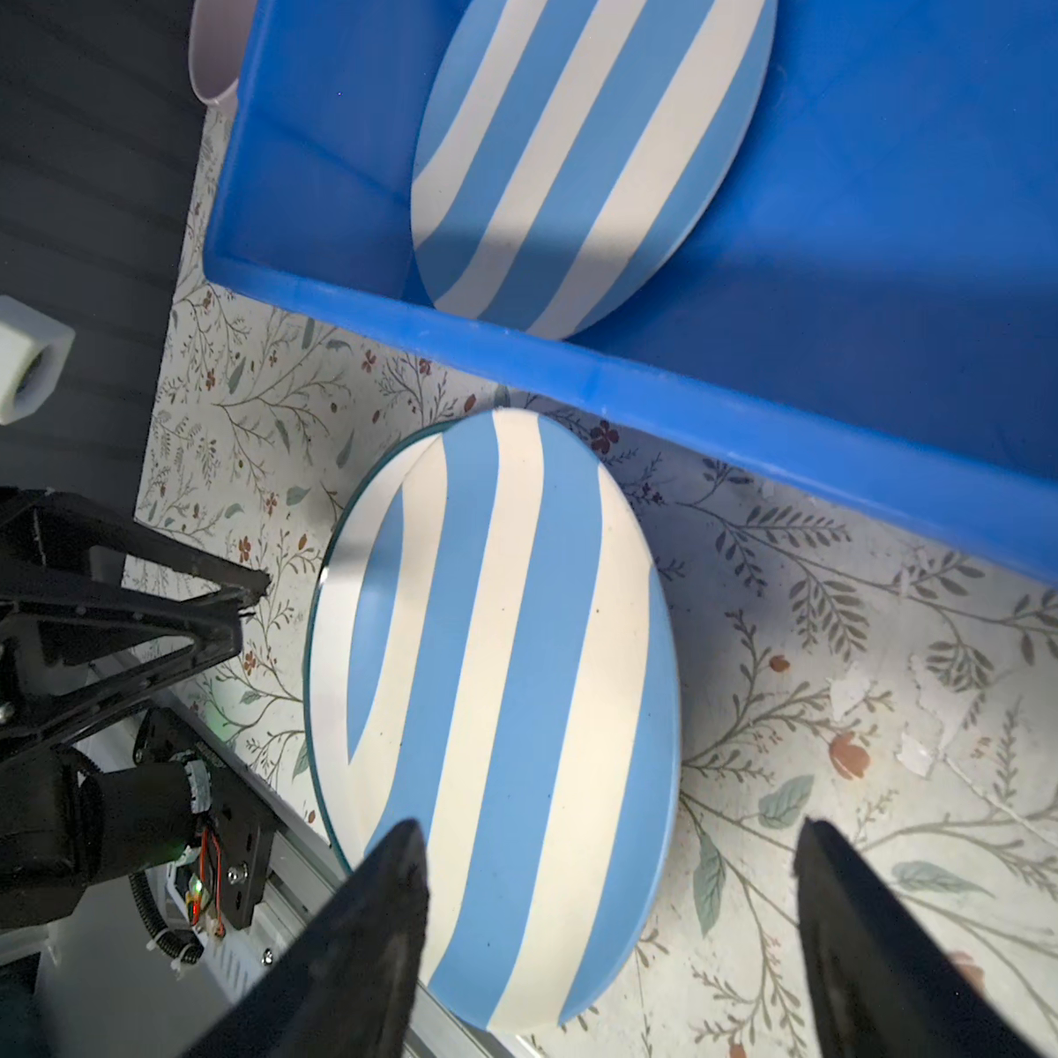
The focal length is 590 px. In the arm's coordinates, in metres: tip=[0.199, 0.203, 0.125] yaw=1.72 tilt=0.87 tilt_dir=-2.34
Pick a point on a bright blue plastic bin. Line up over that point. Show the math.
Bright blue plastic bin: at (1013, 306)
Spot straight below the gripper: (824, 742)
Offset right in the picture ≈ 0.063 m
Offset up in the picture ≈ 0.114 m
Picture right, in the arm's axes = (cos(yaw), sin(yaw)) = (cos(1.72), sin(1.72)) = (-0.149, 0.989)
Picture up, in the arm's axes = (-sin(yaw), cos(yaw)) = (-0.989, -0.149)
Move = offset right × picture right + offset up × picture up = 0.063 × (-0.149, 0.989) + 0.114 × (-0.989, -0.149) = (-0.122, 0.045) m
Goal = tip + move = (0.199, 0.203) + (-0.122, 0.045) = (0.077, 0.248) m
Distance to move = √((-0.122)² + 0.045²) = 0.130 m
Lined up before moving (within 0.02 m)? 0.130 ≥ 0.02, so no
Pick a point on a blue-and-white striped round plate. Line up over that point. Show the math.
Blue-and-white striped round plate: at (590, 100)
Spot straight below the gripper: (824, 742)
Offset right in the picture ≈ -0.076 m
Offset up in the picture ≈ 0.244 m
Picture right, in the arm's axes = (cos(yaw), sin(yaw)) = (cos(1.72), sin(1.72)) = (-0.149, 0.989)
Picture up, in the arm's axes = (-sin(yaw), cos(yaw)) = (-0.989, -0.149)
Move = offset right × picture right + offset up × picture up = -0.076 × (-0.149, 0.989) + 0.244 × (-0.989, -0.149) = (-0.230, -0.112) m
Goal = tip + move = (0.199, 0.203) + (-0.230, -0.112) = (-0.031, 0.091) m
Distance to move = √((-0.230)² + (-0.112)²) = 0.256 m
Lined up before moving (within 0.02 m)? 0.256 ≥ 0.02, so no
